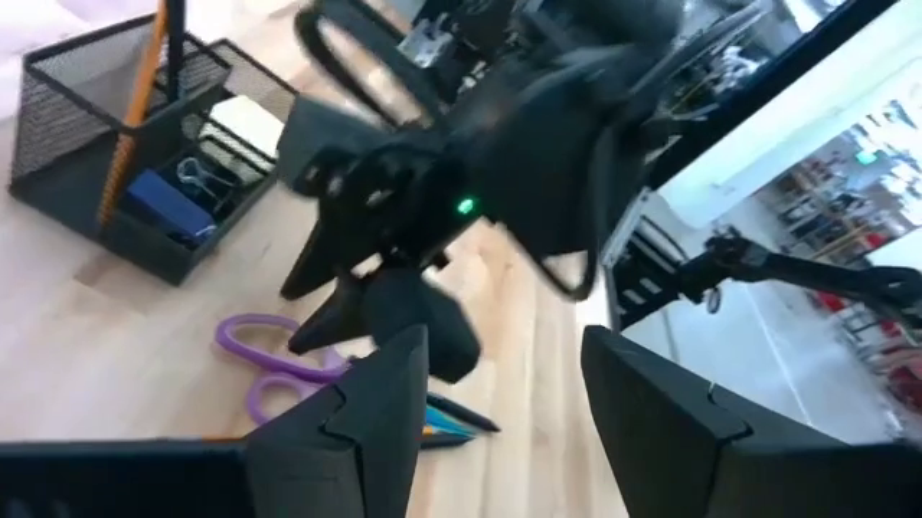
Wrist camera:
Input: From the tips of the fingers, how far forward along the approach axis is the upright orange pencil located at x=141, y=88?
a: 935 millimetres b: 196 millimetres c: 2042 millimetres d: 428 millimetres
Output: b: 196 millimetres
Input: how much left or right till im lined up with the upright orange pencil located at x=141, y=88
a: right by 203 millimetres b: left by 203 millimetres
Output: b: left by 203 millimetres
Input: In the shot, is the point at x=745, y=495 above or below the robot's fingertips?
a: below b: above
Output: a: below
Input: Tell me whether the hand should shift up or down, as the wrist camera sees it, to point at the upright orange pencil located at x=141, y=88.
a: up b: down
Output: a: up
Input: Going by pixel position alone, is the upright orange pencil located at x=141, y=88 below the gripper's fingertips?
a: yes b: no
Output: b: no
